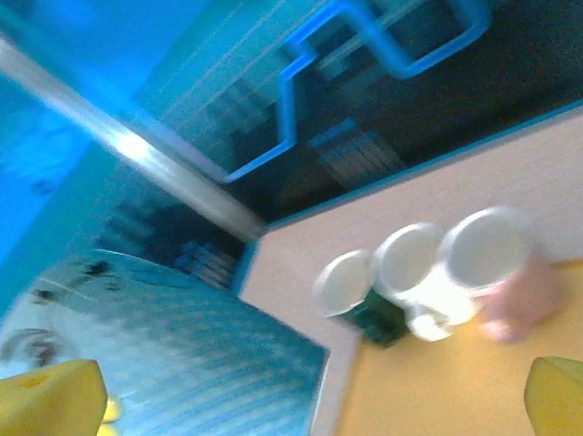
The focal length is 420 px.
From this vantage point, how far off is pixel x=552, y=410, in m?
0.081m
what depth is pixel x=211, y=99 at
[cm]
75.8cm
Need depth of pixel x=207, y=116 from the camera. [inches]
31.4in
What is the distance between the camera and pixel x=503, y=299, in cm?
35.1cm
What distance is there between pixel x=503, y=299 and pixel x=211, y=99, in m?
0.590m
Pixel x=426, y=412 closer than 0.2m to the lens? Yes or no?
no
